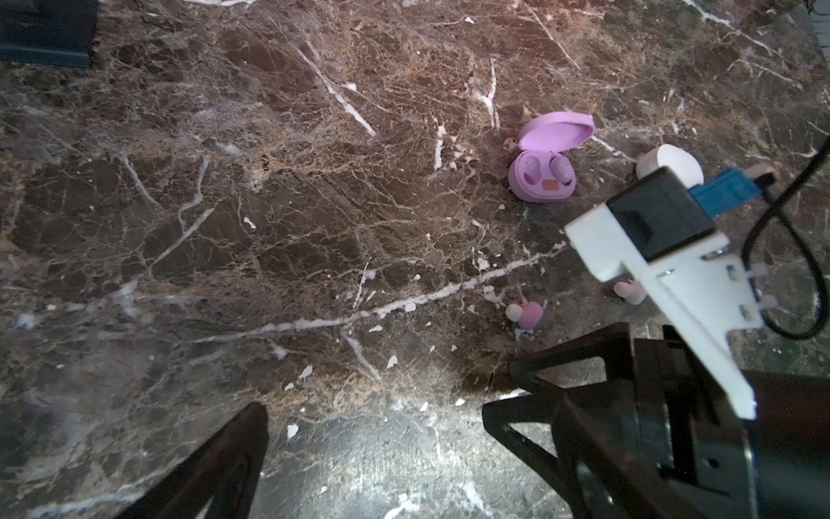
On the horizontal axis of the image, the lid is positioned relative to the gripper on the right.
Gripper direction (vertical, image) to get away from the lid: down.
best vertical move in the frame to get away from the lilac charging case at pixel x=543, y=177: down
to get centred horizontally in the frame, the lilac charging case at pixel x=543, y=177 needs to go left.
